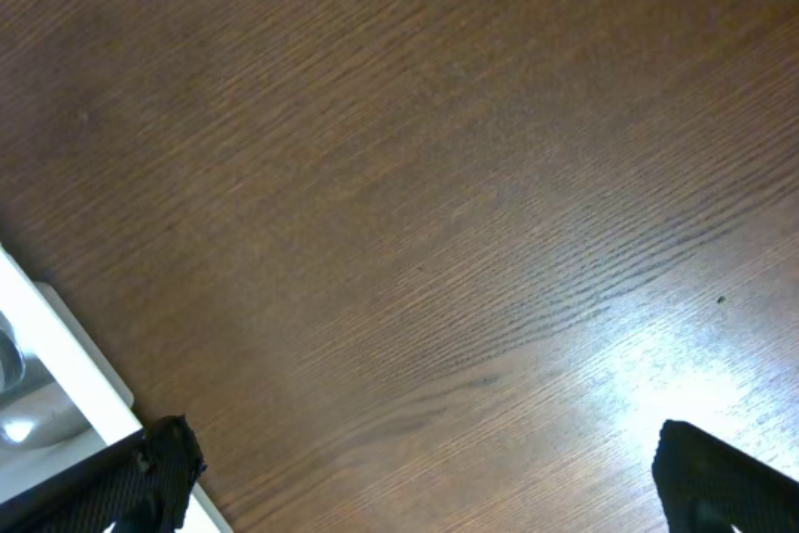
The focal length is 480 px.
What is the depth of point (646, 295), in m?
0.28
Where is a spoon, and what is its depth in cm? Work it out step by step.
Pixel: (30, 417)
Edges: (5, 392), (24, 448)
Apparent span = sqrt((24 - 5)^2 + (448 - 392)^2) = 59 px
True span ≈ 3.1 cm
Depth = focal length * true span / apparent span = 480 * 3.1 / 59 = 25.2 cm
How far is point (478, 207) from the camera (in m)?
0.26
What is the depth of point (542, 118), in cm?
25.5
